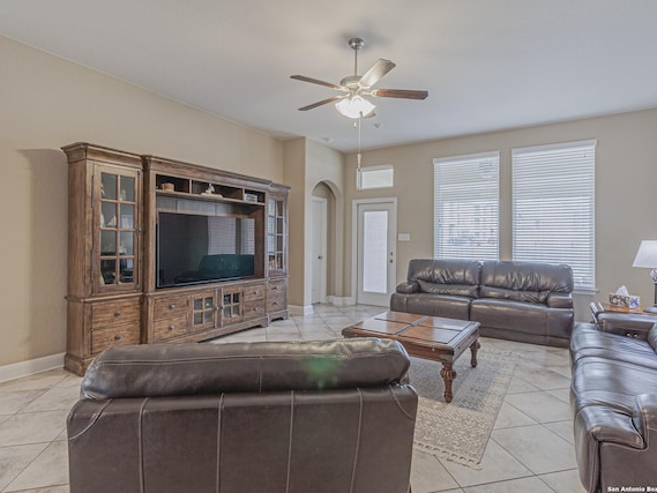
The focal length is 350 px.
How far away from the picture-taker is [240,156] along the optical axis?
539cm

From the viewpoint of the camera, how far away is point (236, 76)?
3.76 metres

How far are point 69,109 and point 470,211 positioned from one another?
5404 mm

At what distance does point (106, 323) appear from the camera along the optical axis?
11.3ft

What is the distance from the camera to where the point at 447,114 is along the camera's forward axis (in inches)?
187

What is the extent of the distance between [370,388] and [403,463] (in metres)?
0.28

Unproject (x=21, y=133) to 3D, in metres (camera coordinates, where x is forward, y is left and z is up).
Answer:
(3.24, 2.74, 1.01)

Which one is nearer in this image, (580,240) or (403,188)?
(580,240)

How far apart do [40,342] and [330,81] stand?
152 inches

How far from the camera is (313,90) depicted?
4.05 meters

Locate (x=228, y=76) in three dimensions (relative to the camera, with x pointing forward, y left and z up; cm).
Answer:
(377, 106, 179)

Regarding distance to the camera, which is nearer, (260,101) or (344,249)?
(260,101)

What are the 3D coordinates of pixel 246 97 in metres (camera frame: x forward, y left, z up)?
(4.32, 0.99, 1.80)

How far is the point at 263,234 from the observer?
206 inches

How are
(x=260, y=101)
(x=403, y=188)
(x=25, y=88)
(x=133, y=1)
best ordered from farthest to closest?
1. (x=403, y=188)
2. (x=260, y=101)
3. (x=25, y=88)
4. (x=133, y=1)

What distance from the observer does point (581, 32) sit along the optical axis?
2.83m

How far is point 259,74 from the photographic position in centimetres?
369

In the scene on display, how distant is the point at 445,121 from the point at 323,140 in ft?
6.72

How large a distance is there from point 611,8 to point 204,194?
4195mm

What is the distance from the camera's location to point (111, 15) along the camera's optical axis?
2.78 m

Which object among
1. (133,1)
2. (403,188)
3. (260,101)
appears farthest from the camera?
(403,188)

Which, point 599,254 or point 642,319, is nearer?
point 642,319

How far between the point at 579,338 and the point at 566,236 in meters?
2.67
